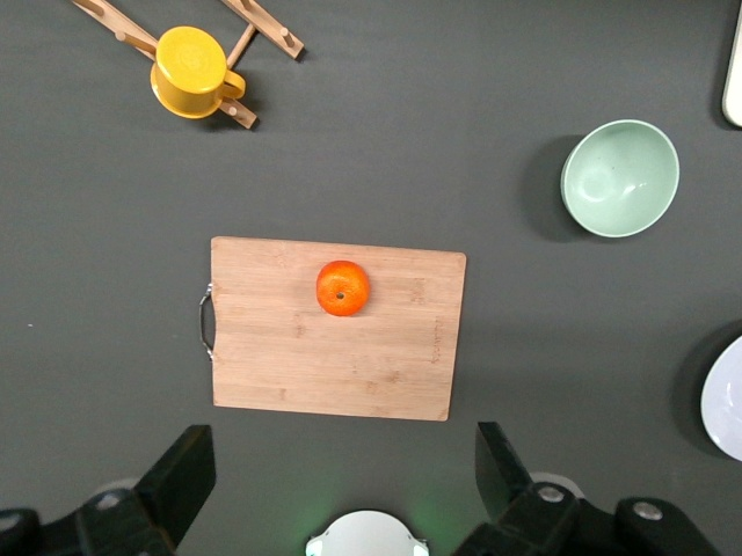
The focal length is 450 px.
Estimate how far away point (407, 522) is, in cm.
67.7
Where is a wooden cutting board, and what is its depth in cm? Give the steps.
Pixel: (286, 356)
Edge pixels: (215, 321), (457, 337)
Size in pixels = sqrt((457 - 215)^2 + (337 - 321)^2) = 243 px
Physical size: about 32.6 cm
Depth = focal length * physical size / size in pixels = 450 * 32.6 / 243 = 60.4 cm
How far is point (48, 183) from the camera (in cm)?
57.5
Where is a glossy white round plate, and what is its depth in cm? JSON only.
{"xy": [722, 388], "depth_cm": 60.1}
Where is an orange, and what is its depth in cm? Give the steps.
Pixel: (343, 289)
Edge pixels: (343, 261), (343, 315)
Size in pixels = 315 - 261 = 54 px
Physical size: about 6.6 cm
Depth = focal length * physical size / size in pixels = 450 * 6.6 / 54 = 55.0 cm
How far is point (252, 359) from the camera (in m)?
0.615
